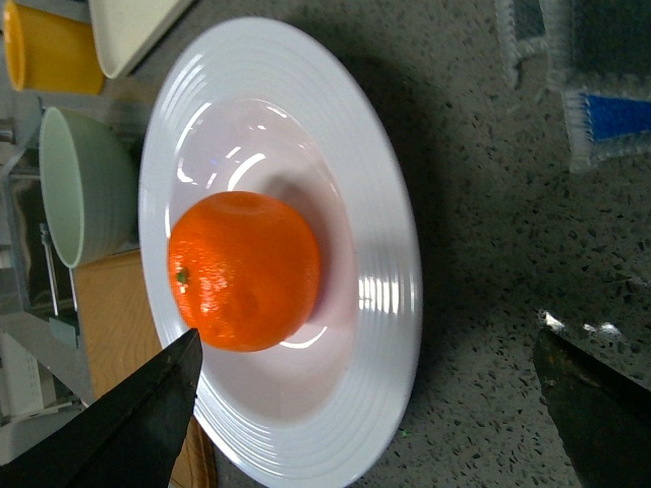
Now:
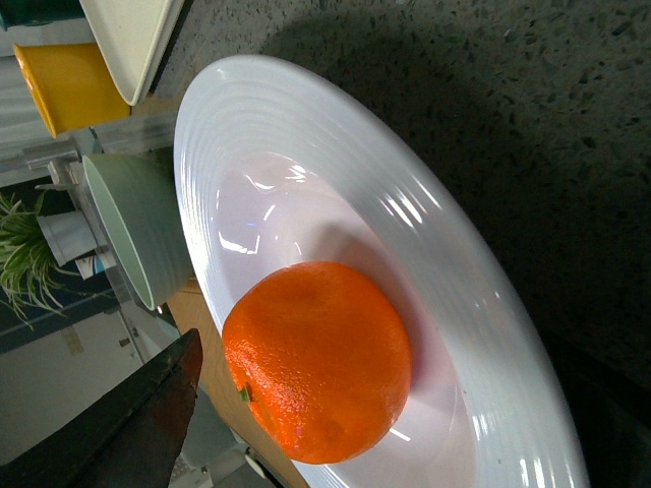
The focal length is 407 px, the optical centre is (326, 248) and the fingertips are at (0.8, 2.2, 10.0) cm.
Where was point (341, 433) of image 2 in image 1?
[257, 309]
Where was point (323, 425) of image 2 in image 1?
[244, 296]
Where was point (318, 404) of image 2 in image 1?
[244, 276]
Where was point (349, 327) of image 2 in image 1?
[280, 228]
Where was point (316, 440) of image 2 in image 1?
[235, 309]
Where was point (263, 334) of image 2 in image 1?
[209, 221]
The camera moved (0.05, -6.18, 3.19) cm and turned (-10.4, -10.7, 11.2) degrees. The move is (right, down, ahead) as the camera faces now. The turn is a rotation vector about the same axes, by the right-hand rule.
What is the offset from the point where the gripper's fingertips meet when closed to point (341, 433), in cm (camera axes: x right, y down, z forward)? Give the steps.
In image 1: (257, 309)
Lens distortion: small
With the camera's turn undone = (257, 309) rotated by (10.4, 10.7, -11.2) degrees = (339, 239)
Disparity in y = 239 - 433 = -194 px
Pixels from centre = 239 - 248 = -9 px
Depth = (focal length * move down - pixels from centre * move ahead) / disparity = (407 * (-6.18) - (-9) * 3.19) / (-194) = (-2515.26 - (-28.71)) / (-194) = -2486.55 / (-194) = 12.8 cm
Right of the camera = (x - centre x) * depth / focal length = (341 - 326) * 12.8 / 407 = 0.5 cm
Down from the camera = (y - centre y) * depth / focal length = (433 - 248) * 12.8 / 407 = 5.8 cm
From the fingertips = (right, down, depth) - fingertips = (0.5, 5.8, 12.8) - (0.8, 2.2, 10.0) = (-0.3, 3.6, 2.8) cm
Would the fingertips close on that exact spot? no
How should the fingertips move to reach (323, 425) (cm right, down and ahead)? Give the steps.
In image 1: (244, 296)
Lens distortion: small
With the camera's turn undone = (244, 296) rotated by (10.4, 10.7, -11.2) degrees = (325, 229)
Disparity in y = 229 - 425 = -196 px
Pixels from centre = 229 - 248 = -19 px
Depth = (focal length * move down - pixels from centre * move ahead) / disparity = (407 * (-6.18) - (-19) * 3.19) / (-196) = (-2515.26 - (-60.61)) / (-196) = -2454.65 / (-196) = 12.5 cm
Right of the camera = (x - centre x) * depth / focal length = (323 - 326) * 12.5 / 407 = -0.1 cm
Down from the camera = (y - centre y) * depth / focal length = (425 - 248) * 12.5 / 407 = 5.4 cm
From the fingertips = (right, down, depth) - fingertips = (-0.1, 5.4, 12.5) - (0.8, 2.2, 10.0) = (-0.9, 3.2, 2.5) cm
Would the fingertips close on that exact spot? no
